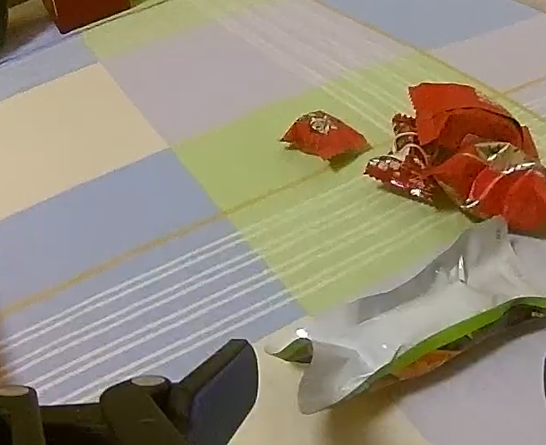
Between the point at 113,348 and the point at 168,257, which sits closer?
the point at 113,348

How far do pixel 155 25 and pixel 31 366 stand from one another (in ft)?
1.06

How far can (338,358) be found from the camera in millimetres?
199

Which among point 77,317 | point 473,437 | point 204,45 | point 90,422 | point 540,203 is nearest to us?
point 90,422

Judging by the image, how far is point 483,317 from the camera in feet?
0.66

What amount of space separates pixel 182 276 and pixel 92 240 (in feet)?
0.19

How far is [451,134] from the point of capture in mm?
279

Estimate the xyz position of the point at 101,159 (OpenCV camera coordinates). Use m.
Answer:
(-0.100, -0.035, 0.349)

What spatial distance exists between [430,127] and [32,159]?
23.5 cm

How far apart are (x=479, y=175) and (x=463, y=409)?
4.08 inches

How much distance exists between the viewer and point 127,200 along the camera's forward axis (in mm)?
317

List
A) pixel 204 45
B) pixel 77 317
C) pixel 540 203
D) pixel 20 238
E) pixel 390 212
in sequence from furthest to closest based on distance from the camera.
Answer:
pixel 204 45 → pixel 20 238 → pixel 390 212 → pixel 77 317 → pixel 540 203

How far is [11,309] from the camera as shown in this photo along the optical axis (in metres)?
0.27

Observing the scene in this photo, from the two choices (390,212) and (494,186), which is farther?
(390,212)

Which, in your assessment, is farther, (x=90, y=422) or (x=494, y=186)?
(x=494, y=186)

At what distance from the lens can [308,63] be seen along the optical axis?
1.313 ft

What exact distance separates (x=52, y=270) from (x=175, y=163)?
9.1 cm

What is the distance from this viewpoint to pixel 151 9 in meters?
0.51

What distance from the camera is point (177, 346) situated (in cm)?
24.1

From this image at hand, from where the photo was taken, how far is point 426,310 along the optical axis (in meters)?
0.21

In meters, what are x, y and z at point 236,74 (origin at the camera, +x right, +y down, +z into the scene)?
(-0.026, -0.096, 0.400)

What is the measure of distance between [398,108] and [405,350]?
0.19 meters

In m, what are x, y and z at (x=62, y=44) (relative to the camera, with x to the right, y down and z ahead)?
(-0.180, -0.143, 0.484)
